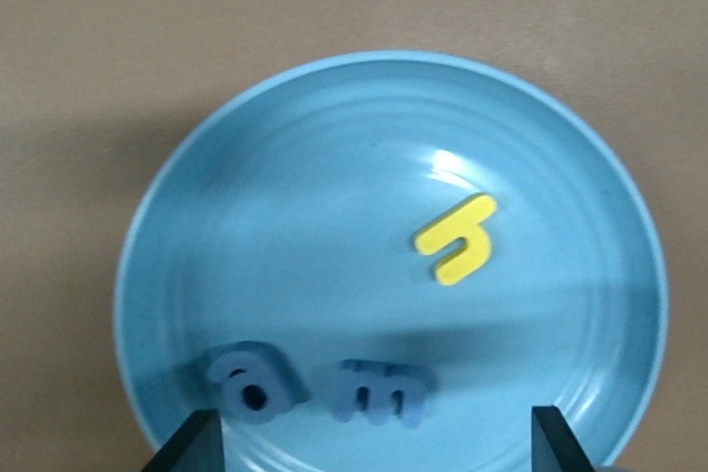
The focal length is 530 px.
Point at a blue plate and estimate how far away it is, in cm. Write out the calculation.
Pixel: (315, 179)
Endpoints: (114, 299), (666, 299)
Size in the image = 666 − 114 = 552 px
True size ≈ 19.5 cm
Distance = focal length × true size / size in the image = 530 × 19.5 / 552 = 18.7 cm
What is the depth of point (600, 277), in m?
0.204
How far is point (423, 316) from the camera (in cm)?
20.9
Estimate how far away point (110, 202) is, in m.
0.198
